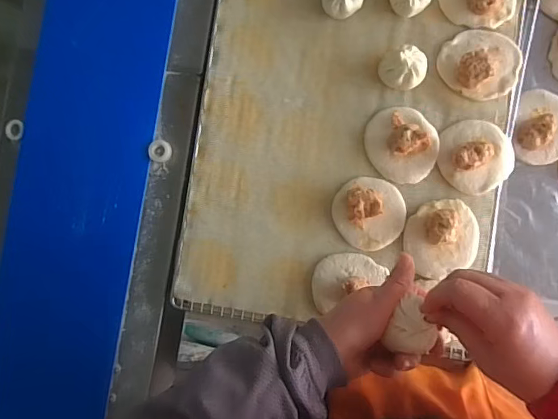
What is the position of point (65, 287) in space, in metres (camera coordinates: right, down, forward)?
(-0.347, 0.127, 0.725)

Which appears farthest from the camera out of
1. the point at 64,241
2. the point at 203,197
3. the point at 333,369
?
the point at 64,241

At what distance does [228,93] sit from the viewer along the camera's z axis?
1.992ft

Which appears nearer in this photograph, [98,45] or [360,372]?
[360,372]

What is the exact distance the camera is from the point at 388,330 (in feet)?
1.29

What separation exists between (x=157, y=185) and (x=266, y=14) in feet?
0.92

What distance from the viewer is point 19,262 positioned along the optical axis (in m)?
0.67

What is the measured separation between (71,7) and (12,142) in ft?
0.75

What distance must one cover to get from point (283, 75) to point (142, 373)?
45.4cm

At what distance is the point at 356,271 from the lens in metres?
0.57

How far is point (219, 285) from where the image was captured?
1.976 feet

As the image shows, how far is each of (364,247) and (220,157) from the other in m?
0.23

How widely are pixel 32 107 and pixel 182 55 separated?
0.812 ft

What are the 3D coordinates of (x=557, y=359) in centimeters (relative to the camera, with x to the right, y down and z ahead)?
(20.4, 11.0, 32.9)

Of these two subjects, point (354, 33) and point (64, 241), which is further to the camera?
point (64, 241)

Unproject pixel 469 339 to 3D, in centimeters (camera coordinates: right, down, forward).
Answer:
(15.0, 10.2, 35.3)

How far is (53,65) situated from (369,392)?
642mm

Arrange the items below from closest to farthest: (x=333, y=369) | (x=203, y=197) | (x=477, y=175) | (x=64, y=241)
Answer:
(x=333, y=369) → (x=477, y=175) → (x=203, y=197) → (x=64, y=241)

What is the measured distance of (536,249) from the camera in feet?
1.91

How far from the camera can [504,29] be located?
560 millimetres

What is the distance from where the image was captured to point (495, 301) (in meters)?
0.34

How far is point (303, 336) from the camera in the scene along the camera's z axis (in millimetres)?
387
